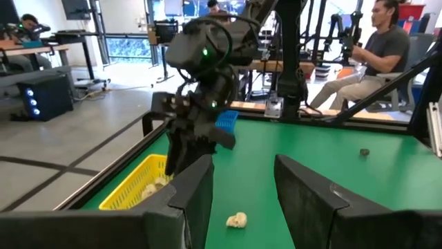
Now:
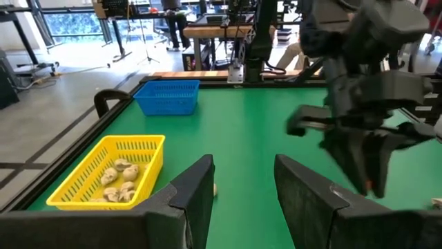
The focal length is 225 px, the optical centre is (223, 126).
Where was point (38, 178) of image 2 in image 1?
[90, 185]
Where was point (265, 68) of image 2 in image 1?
[302, 106]
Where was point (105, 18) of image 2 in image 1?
[156, 44]
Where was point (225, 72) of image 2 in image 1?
[262, 106]
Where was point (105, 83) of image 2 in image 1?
[146, 101]
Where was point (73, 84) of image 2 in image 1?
[119, 100]
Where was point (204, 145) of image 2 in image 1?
[237, 175]
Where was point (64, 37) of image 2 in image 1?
[118, 57]
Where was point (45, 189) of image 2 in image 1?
[94, 195]
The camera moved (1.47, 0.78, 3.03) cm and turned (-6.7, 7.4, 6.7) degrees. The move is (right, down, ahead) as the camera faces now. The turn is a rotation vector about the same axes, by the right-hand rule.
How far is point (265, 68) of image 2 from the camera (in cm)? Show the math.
Match in image 1: (302, 106)
Lens distortion: small
Without the rotation = (302, 106) rotated by (6.7, -7.4, -6.7) degrees = (268, 73)
Parallax in y = 73 - 68 = 5 px, too small to triangulate
Depth by eye ≈ 75.0 cm
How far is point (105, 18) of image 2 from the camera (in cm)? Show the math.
Match in image 1: (156, 44)
Lens distortion: small
Without the rotation = (156, 44) rotated by (6.7, -7.4, -6.7) degrees = (107, 19)
Parallax in x = 107 - 105 = 2 px, too small to triangulate
Depth by eye ≈ 333.0 cm
